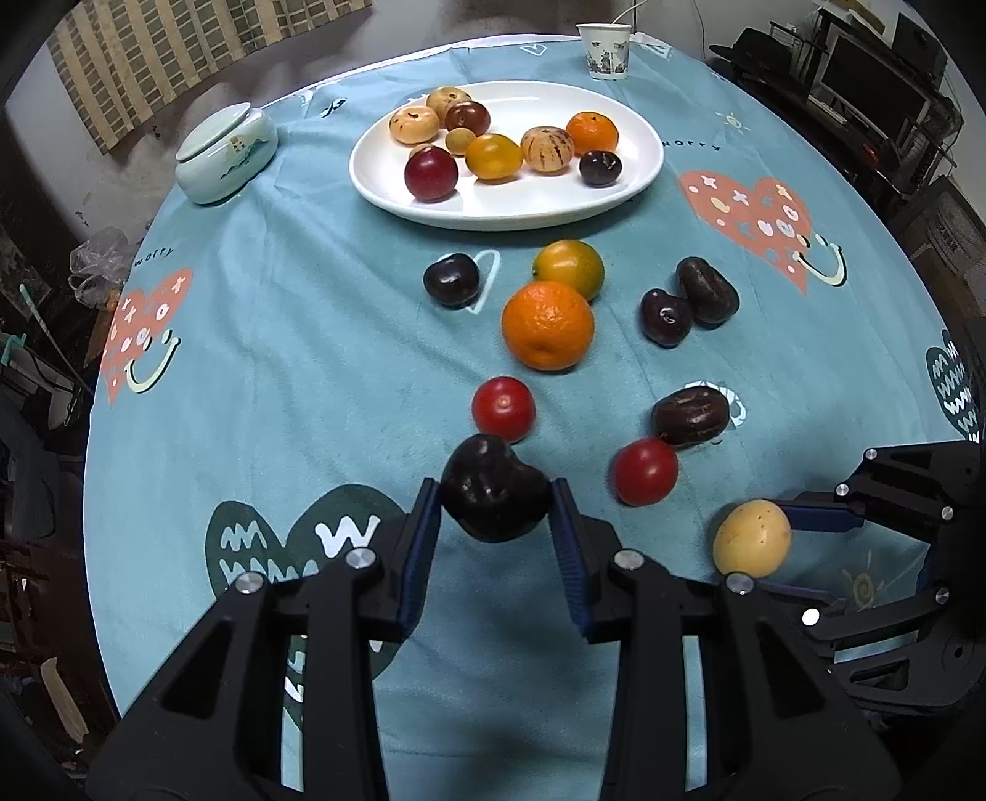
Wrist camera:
Q: Is the 10 cm finger gap too small to fit the tangerine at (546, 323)?
A: no
Q: Which vertical direction in the frame gets the tangerine over to the white plate at (535, 101)?
A: up
Q: i need to know: does the white plate at (535, 101) go farther from the camera or closer to the camera when it's moved to the tangerine?
A: closer
